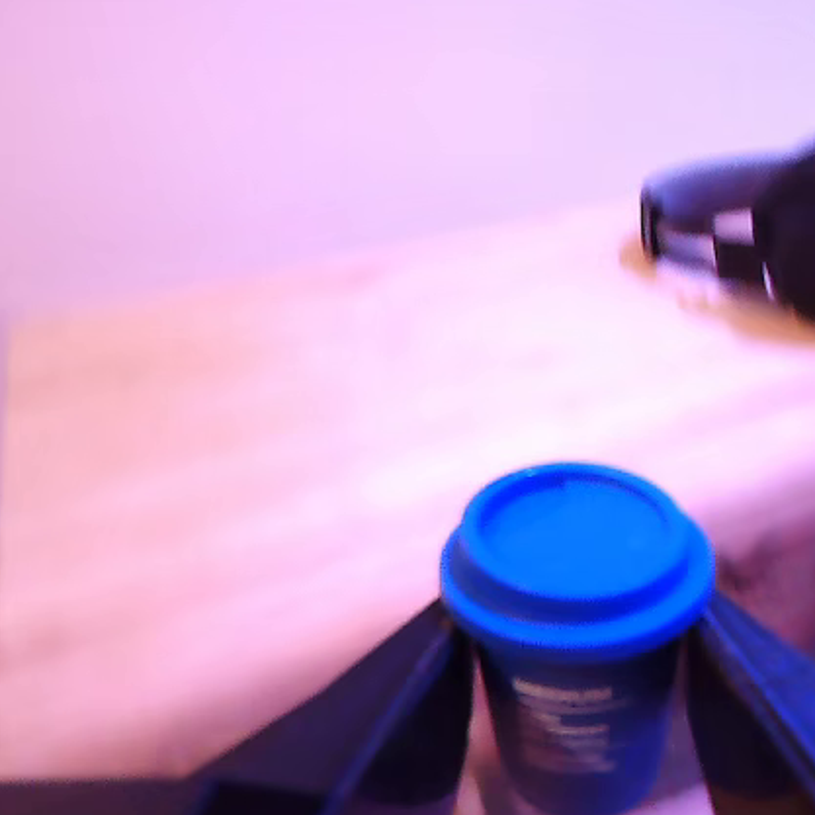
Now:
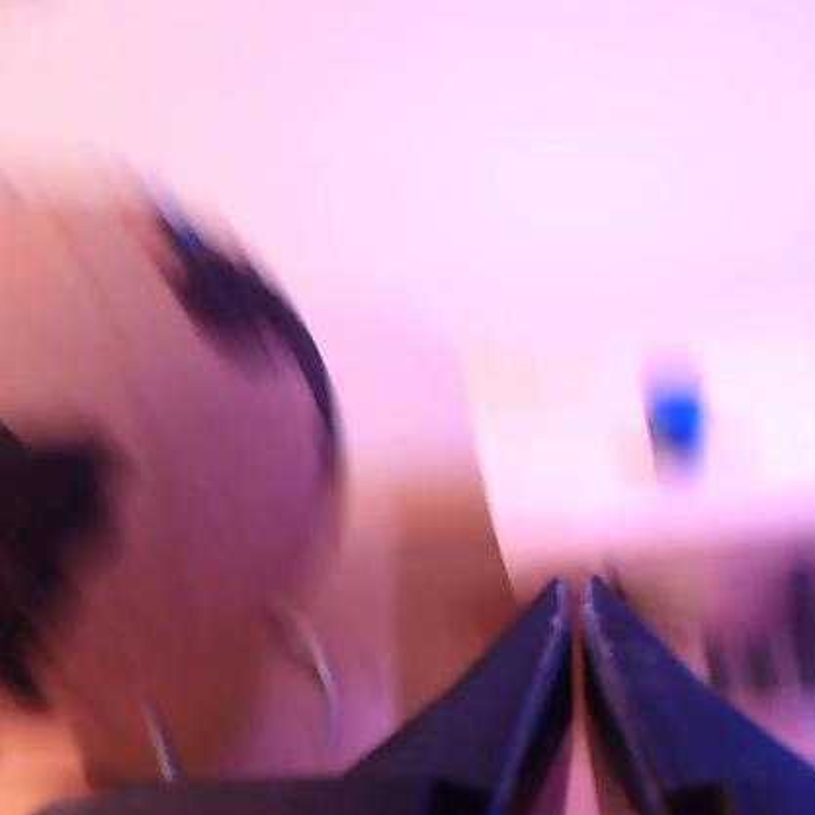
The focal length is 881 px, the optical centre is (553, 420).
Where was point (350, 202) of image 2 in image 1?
out of view
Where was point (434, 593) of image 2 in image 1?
hidden
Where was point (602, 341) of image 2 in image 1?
[255, 298]
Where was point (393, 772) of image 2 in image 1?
on the gripper
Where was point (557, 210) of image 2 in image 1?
[159, 107]
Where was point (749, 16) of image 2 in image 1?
out of view
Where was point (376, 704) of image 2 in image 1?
out of view
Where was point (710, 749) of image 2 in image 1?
on the gripper
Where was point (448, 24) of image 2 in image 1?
out of view
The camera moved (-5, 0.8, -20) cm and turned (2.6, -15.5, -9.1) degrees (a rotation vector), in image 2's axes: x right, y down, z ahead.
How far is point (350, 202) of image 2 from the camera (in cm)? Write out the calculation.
In image 1: out of view, so can't triangulate
Depth ≈ 67.3 cm
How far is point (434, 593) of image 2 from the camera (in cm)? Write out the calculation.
In image 1: hidden, so can't triangulate
Depth ≈ 61.2 cm
